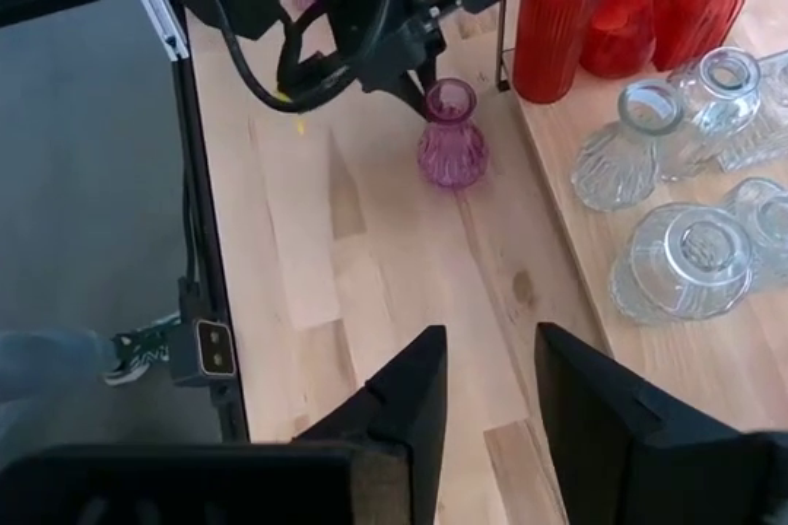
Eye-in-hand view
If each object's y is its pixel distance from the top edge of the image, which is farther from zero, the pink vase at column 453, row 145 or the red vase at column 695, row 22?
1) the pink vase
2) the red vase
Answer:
1
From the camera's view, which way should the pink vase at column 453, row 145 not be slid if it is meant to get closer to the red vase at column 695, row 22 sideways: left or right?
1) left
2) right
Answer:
1
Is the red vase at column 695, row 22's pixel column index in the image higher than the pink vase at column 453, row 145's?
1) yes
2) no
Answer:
1
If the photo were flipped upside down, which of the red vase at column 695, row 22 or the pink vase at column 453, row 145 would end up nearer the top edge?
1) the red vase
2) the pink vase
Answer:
2
